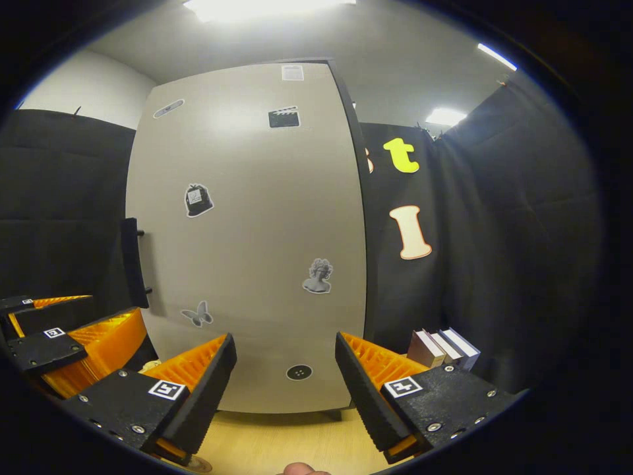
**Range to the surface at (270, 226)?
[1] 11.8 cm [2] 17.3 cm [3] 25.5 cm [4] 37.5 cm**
3

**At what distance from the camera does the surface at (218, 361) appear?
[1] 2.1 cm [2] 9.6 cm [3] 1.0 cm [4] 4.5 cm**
2

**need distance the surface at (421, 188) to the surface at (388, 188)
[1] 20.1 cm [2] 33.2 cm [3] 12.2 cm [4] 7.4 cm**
1

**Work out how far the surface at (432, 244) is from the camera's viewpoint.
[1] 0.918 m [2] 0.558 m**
1

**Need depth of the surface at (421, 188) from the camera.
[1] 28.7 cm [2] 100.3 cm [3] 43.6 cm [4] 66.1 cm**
2

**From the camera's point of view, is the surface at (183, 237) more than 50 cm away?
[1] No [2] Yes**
1

